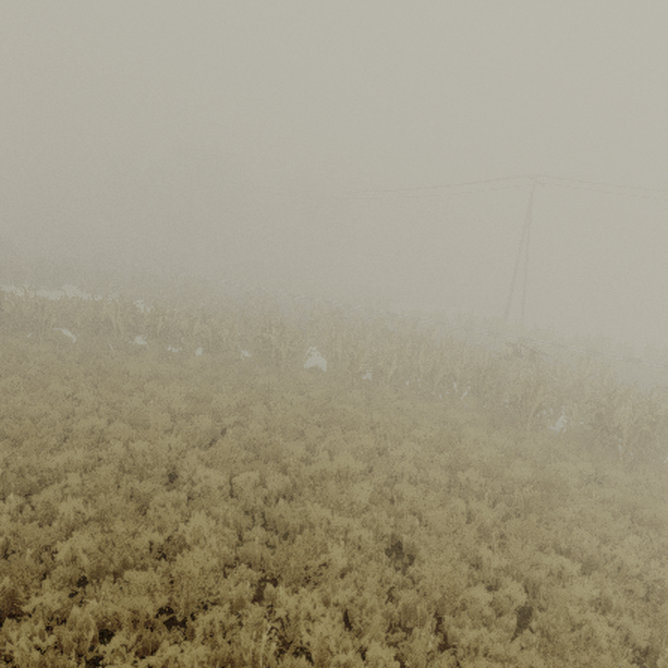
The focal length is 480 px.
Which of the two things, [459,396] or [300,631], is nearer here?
[300,631]

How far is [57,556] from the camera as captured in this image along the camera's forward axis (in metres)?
5.78

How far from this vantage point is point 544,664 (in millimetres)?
5341

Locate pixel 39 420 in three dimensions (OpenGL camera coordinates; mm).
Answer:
(-6526, -1928, -10530)

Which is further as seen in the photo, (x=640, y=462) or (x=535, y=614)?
(x=640, y=462)

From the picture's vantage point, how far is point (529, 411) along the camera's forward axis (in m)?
13.7

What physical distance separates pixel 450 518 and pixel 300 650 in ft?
12.2

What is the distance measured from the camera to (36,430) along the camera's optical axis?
9318 millimetres

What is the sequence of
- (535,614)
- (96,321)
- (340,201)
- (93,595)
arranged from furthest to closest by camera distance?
(340,201) > (96,321) > (535,614) > (93,595)

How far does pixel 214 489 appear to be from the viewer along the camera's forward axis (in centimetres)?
806

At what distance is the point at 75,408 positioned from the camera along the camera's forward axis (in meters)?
10.9

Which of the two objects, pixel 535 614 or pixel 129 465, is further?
pixel 129 465

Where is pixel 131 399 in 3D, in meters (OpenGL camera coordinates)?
(-5.13, -1.67, -12.02)

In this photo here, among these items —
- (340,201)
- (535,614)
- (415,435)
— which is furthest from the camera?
(340,201)

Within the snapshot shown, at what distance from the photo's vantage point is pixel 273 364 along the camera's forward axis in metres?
17.4

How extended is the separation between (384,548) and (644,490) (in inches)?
273

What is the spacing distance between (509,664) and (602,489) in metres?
6.84

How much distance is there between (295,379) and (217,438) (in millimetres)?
5840

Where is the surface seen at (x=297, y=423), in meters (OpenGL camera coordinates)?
(-0.91, -2.22, -11.70)

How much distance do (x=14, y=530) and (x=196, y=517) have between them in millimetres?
2515
